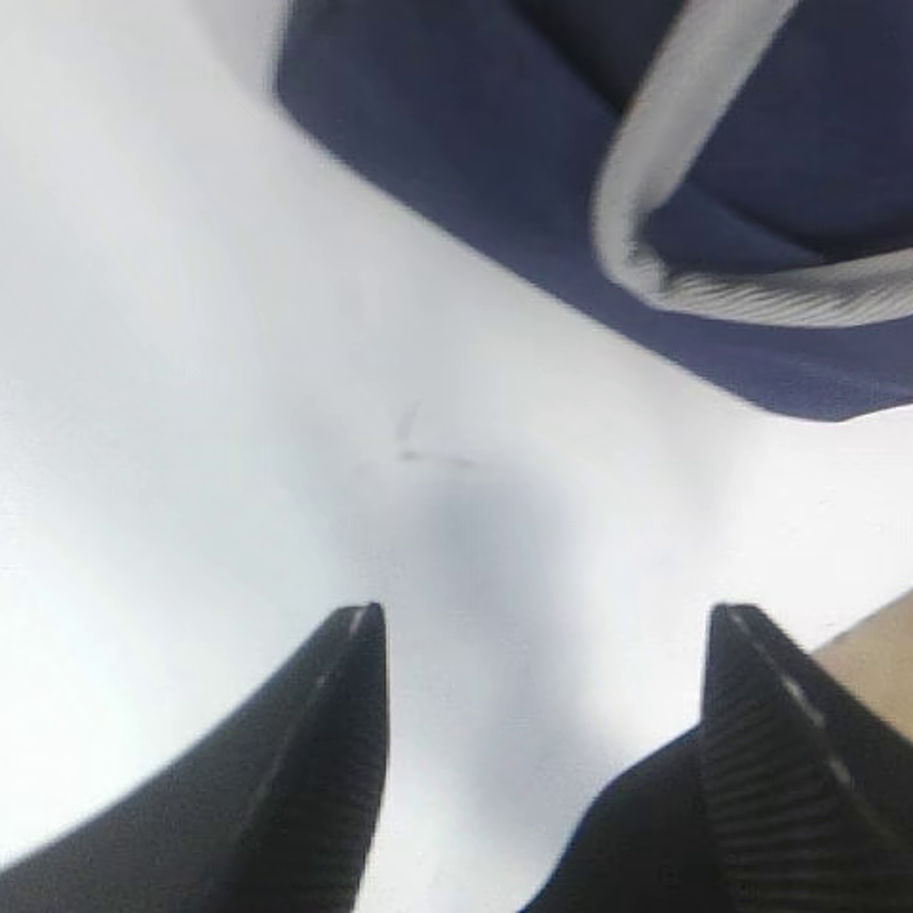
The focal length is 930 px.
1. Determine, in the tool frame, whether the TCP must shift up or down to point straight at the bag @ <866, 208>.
up
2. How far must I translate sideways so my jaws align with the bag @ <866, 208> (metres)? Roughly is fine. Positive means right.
+0.08
